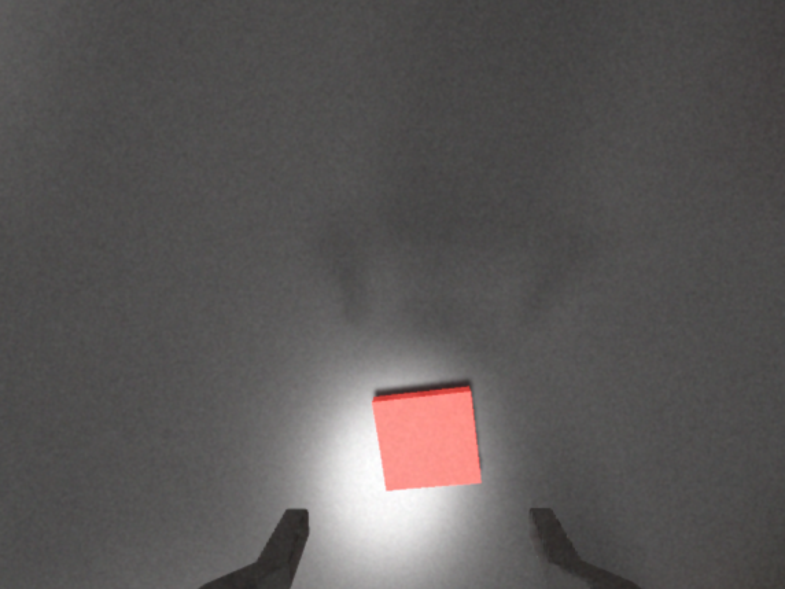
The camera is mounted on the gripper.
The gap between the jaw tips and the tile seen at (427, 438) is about 0.071m.
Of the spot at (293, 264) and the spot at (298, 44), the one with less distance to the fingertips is the spot at (293, 264).
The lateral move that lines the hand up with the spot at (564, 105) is 0.065m right.
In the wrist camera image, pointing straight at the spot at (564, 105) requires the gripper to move up.
